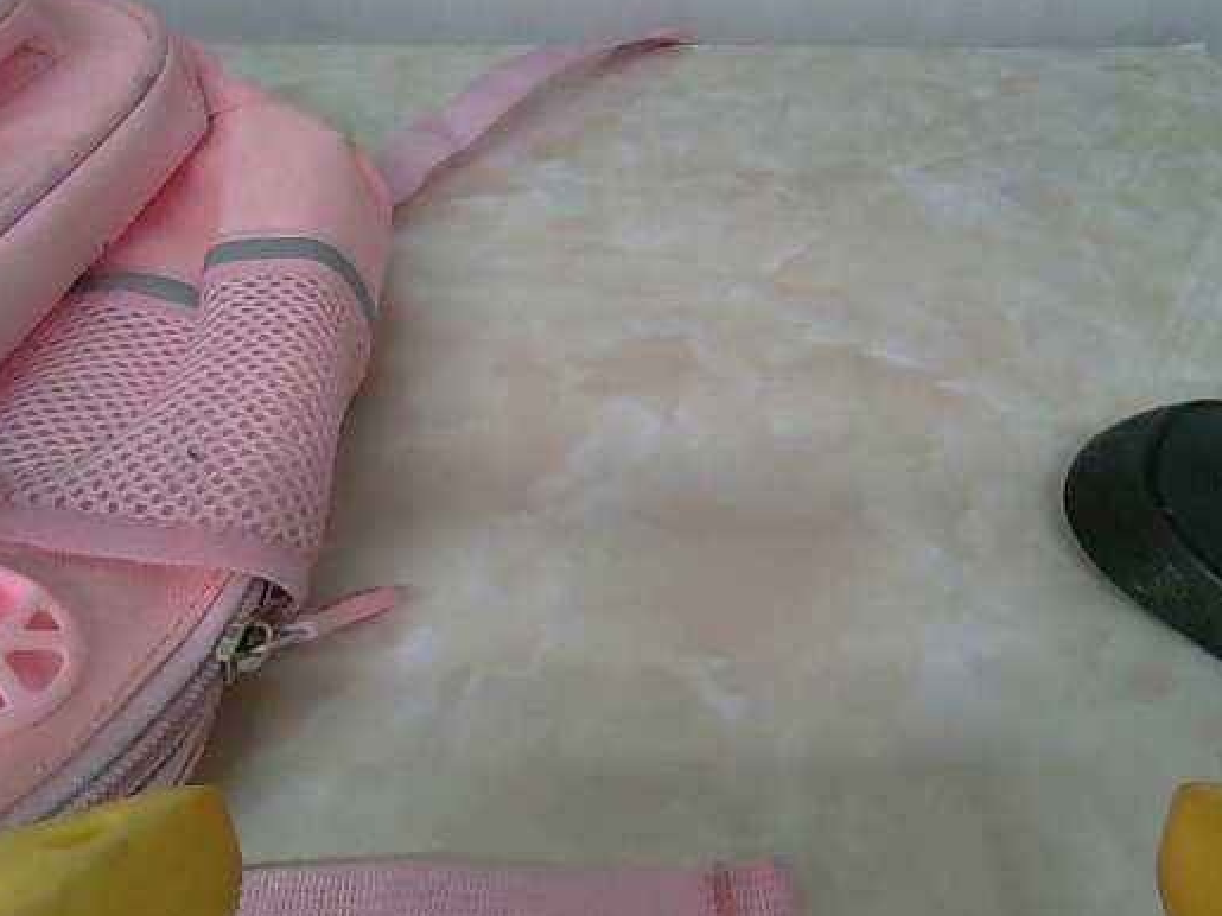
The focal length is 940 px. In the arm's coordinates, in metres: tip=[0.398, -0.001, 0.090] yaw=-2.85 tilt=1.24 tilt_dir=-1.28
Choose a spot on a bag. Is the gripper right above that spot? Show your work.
Bag: at (162, 240)
Going straight down, the gripper lands: below the image
Offset right in the image ≈ -0.134 m
Offset up in the image ≈ 0.168 m
Image right, in the arm's axes = (cos(yaw), sin(yaw)) = (cos(-2.85), sin(-2.85)) = (-0.958, -0.287)
Image up, in the arm's axes = (-sin(yaw), cos(yaw)) = (0.287, -0.958)
Move = offset right × image right + offset up × image up = -0.134 × (-0.958, -0.287) + 0.168 × (0.287, -0.958) = (0.177, -0.122) m
Goal = tip + move = (0.398, -0.001) + (0.177, -0.122) = (0.575, -0.123) m
Length of the move = √(0.177² + (-0.122)²) = 0.215 m
Lined up (within 0.02 m)? 0.215 ≥ 0.02, so no
